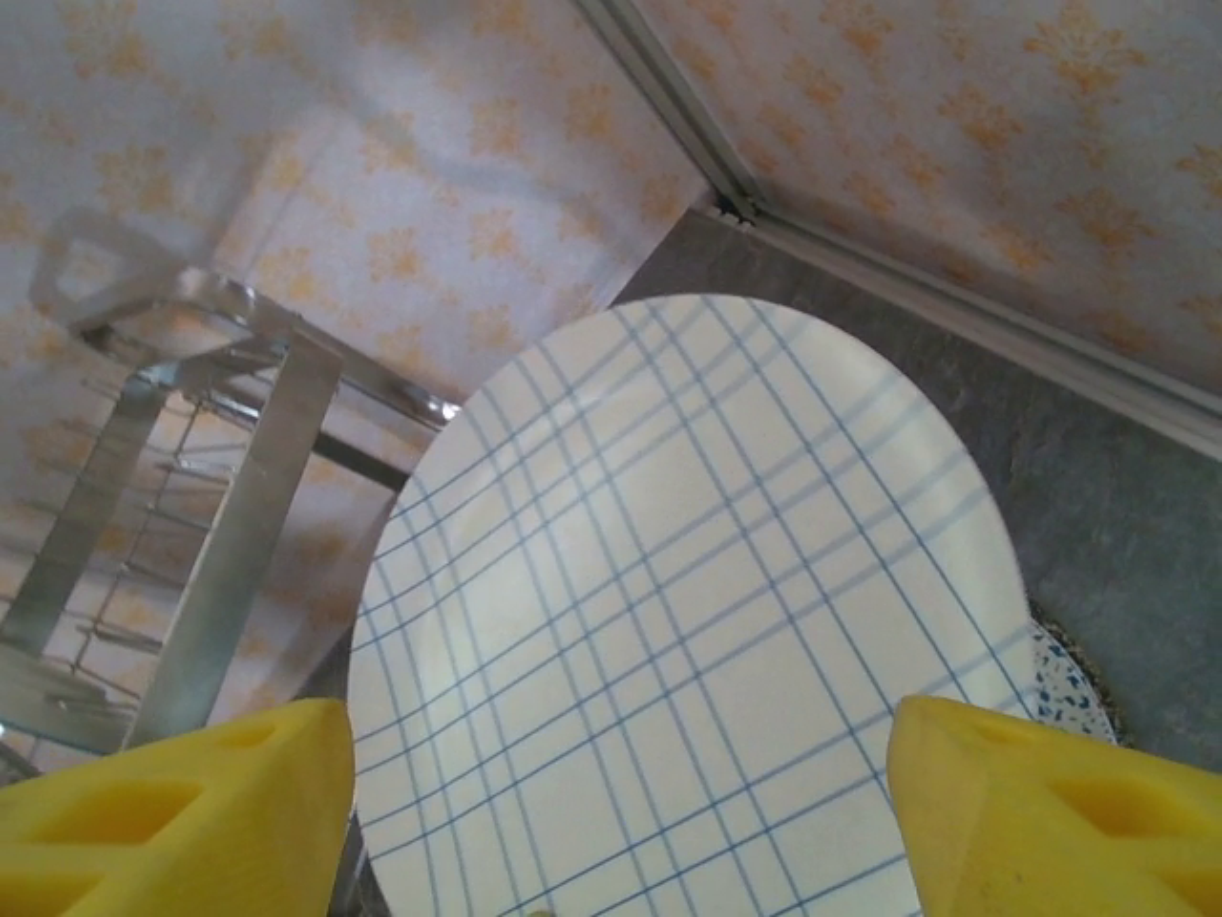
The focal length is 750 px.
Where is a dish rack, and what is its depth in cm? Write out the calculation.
Pixel: (252, 469)
Edges: (43, 742), (290, 311)
Size in pixels = sqrt((290 - 43)^2 + (742 - 311)^2) = 497 px
Real size ≈ 22.8 cm
Depth = focal length * real size / size in pixels = 750 * 22.8 / 497 = 34.4 cm
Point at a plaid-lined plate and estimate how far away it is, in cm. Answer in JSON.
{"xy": [592, 763], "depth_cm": 25.0}
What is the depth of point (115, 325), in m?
0.509
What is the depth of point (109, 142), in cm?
51.6
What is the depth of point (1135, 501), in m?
0.452
